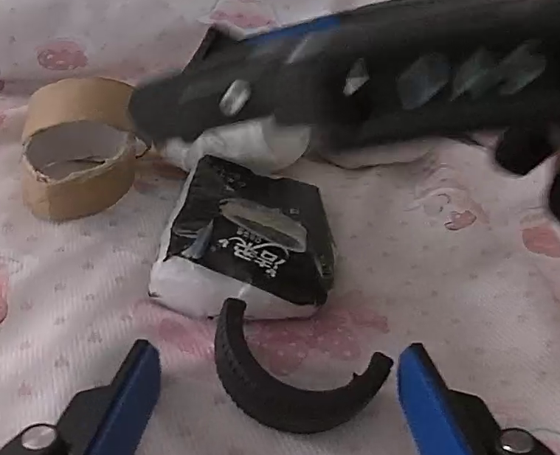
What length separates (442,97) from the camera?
0.062 meters

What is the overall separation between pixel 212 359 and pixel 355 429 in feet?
0.153

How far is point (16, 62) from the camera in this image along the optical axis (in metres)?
0.215

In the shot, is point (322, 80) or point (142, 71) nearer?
point (322, 80)

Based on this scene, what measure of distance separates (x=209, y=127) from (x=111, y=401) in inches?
2.65

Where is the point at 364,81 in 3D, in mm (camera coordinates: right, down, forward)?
(13, -22, 65)

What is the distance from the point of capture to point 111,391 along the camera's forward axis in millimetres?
90

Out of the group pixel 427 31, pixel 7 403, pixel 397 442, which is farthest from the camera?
pixel 397 442

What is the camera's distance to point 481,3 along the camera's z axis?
5.7 centimetres

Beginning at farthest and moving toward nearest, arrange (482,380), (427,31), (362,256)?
(362,256) → (482,380) → (427,31)

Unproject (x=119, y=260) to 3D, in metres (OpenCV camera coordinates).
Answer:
(-0.055, 0.011, 0.149)

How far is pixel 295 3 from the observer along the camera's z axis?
9.74 inches

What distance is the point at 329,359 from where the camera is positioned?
0.137 meters

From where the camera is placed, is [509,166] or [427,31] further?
[509,166]

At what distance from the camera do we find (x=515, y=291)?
0.542 feet

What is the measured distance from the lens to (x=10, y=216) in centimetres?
15.2

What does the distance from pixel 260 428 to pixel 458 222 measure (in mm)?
130

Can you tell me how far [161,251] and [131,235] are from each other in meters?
0.033

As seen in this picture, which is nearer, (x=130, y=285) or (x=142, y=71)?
(x=130, y=285)

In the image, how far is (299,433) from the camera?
11.6 cm

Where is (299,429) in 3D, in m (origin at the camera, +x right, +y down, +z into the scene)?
(0.005, 0.054, 0.114)

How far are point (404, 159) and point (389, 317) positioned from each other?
0.101 meters

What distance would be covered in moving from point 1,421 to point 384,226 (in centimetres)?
16.5
